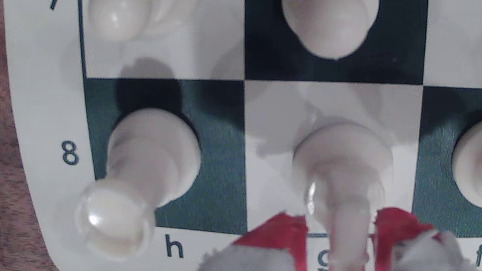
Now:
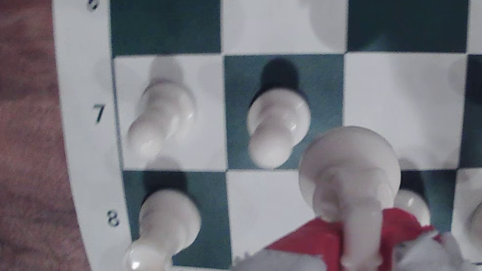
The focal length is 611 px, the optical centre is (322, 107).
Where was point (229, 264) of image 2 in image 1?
[237, 225]
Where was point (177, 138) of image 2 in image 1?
[171, 25]
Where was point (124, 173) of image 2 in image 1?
[88, 82]
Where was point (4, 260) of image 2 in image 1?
out of view
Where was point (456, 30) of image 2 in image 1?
out of view
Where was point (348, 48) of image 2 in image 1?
out of view
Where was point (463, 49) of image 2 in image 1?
out of view
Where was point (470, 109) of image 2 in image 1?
out of view
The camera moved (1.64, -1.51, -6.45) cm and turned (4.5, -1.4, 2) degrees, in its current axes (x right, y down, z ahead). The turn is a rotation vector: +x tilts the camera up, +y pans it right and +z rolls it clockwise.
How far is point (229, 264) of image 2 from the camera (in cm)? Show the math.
Match in image 1: (237, 225)
Lens distortion: too large to triangulate
Depth by eye ≈ 20.0 cm
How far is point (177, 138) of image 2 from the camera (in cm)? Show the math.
Match in image 1: (171, 25)
Lens distortion: too large to triangulate
Depth by eye ≈ 18.3 cm
